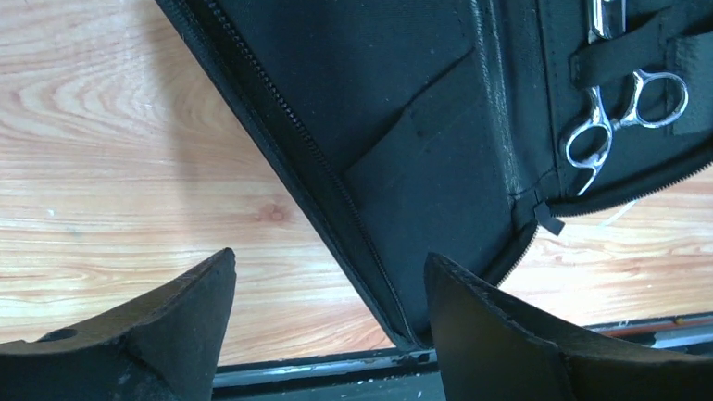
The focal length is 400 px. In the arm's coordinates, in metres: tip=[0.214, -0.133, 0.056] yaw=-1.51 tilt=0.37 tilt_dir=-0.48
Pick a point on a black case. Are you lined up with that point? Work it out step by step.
Black case: pixel (403, 92)
Where the gripper would land: (328, 257)
Error right in the image: about 0.030 m
Error up in the image: about 0.055 m
Image right, in the arm's axes = (cos(yaw), sin(yaw)) = (cos(-1.51), sin(-1.51)) = (0.061, -0.998)
Image up, in the arm's axes = (-sin(yaw), cos(yaw)) = (0.998, 0.061)
Move = error right * image right + error up * image up = 0.030 * (0.061, -0.998) + 0.055 * (0.998, 0.061) = (0.057, -0.027) m
New position = tip + move = (0.214, -0.133) + (0.057, -0.027) = (0.271, -0.160) m
Distance to move = sqrt(0.057^2 + (-0.027)^2) = 0.063 m
Lined up (within 0.02 m)? 0.063 >= 0.02, so no
